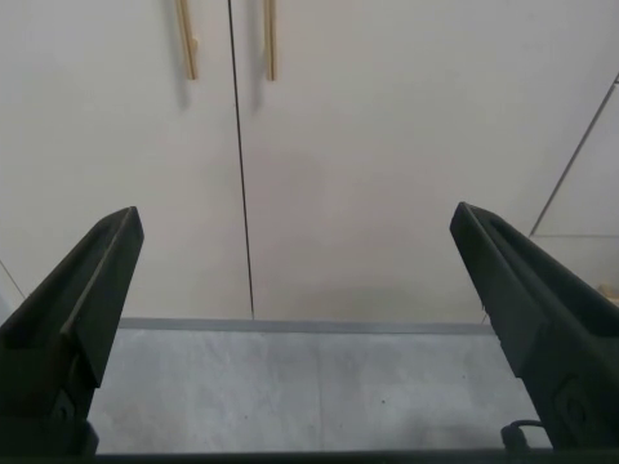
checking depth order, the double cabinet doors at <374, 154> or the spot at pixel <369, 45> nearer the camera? The spot at pixel <369, 45>.
